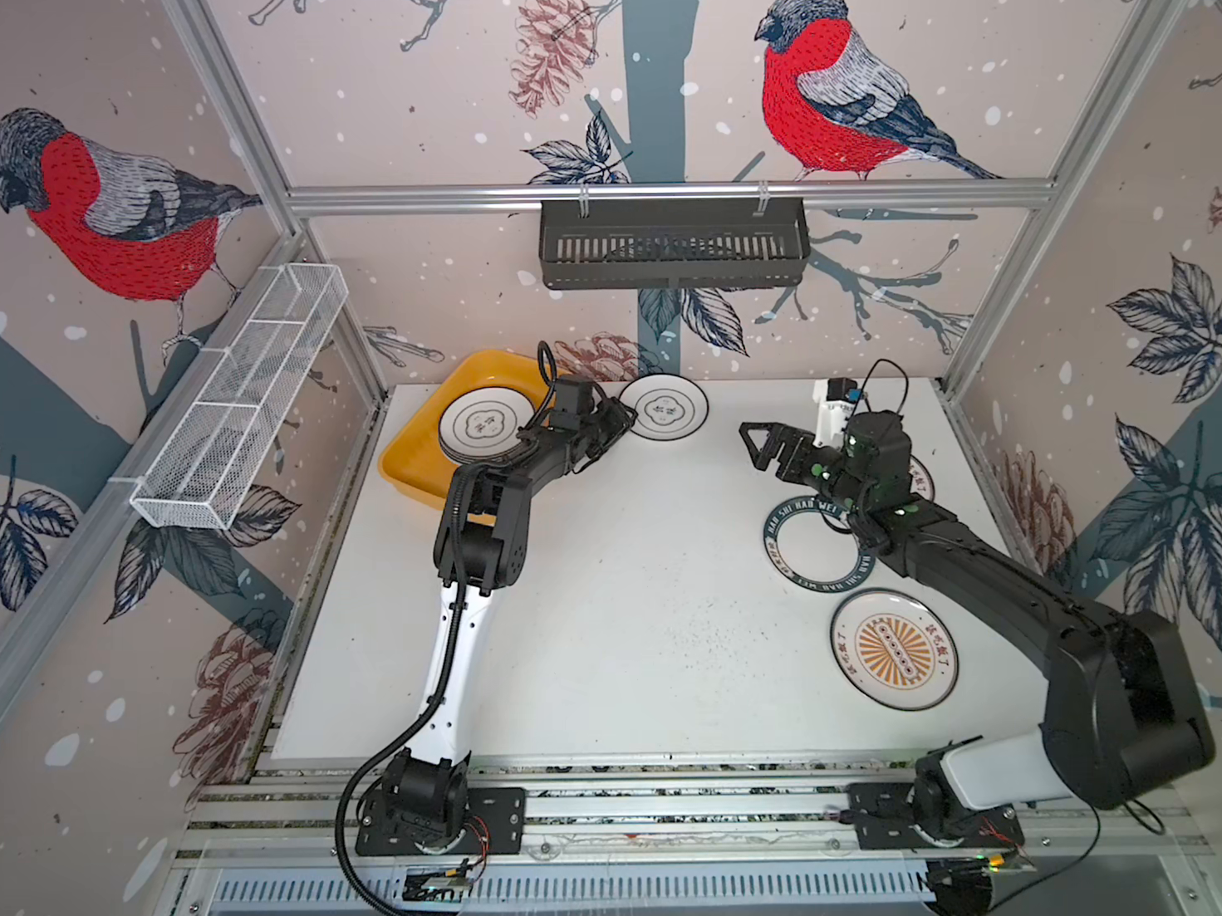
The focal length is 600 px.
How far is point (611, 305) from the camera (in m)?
1.131
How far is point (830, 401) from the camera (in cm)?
76.4
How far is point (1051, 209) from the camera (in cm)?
94.9
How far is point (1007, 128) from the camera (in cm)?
88.9
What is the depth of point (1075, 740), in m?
0.448
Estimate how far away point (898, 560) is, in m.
0.631
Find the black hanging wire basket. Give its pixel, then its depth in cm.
(621, 245), 107.1 cm
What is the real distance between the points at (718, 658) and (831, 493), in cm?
31.6
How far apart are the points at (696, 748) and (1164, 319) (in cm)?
80.4
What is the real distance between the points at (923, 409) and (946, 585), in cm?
70.9
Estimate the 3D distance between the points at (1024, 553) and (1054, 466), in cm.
16.3
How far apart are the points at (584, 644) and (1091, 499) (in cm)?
76.5
